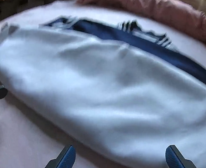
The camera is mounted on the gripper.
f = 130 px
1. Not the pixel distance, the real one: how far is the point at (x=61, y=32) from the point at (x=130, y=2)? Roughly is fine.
Close to 27 inches.
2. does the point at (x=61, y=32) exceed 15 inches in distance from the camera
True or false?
false
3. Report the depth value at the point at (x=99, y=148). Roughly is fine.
I'd say 5 inches.
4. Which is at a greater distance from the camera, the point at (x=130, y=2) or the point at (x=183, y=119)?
It's the point at (x=130, y=2).
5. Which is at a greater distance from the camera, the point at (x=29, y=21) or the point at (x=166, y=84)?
The point at (x=29, y=21) is the more distant one.
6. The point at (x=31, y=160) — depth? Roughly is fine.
Depth: 4 inches.
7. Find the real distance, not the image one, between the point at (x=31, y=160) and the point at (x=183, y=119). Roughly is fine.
Best guess: 7 inches.
